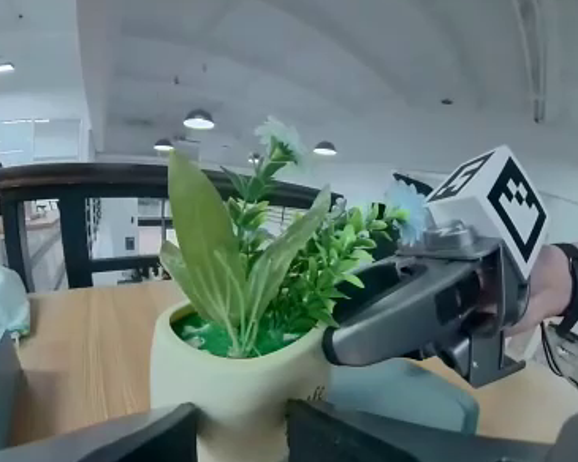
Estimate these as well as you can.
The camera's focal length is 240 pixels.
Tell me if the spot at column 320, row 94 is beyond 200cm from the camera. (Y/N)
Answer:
Y
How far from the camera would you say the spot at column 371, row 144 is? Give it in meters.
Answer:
~6.173m
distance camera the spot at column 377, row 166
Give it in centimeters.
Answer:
~629.3cm
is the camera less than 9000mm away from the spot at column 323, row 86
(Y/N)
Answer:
Y
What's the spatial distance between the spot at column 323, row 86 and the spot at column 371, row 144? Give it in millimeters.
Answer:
~1997mm
